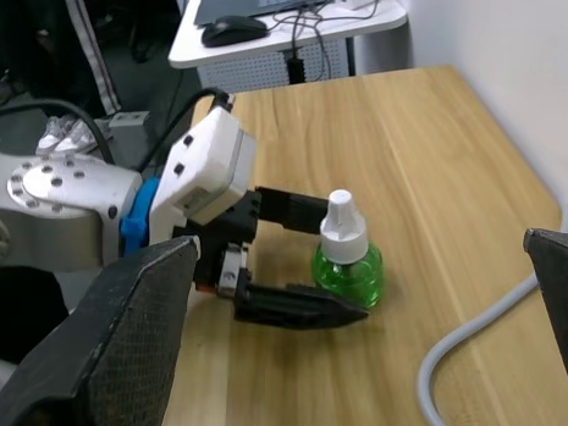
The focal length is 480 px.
depth of the point at (356, 250) ... 27.6 cm
depth of the point at (127, 230) ... 26.0 cm
depth of the point at (509, 270) ... 29.0 cm
